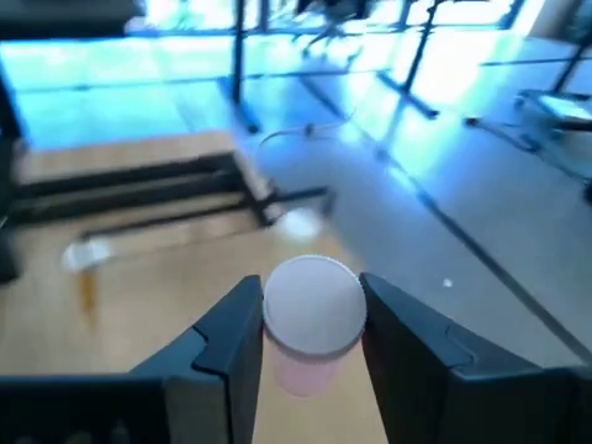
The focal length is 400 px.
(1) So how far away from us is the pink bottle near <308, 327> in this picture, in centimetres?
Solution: Around 9.4 cm.
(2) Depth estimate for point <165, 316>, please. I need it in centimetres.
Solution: Around 26.9 cm.
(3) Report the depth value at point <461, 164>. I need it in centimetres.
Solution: Around 246.3 cm.
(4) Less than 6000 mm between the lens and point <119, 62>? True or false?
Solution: True.
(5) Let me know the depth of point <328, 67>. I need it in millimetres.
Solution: Around 3314 mm.
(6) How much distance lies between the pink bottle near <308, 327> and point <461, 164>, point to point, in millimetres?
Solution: Around 2594 mm.
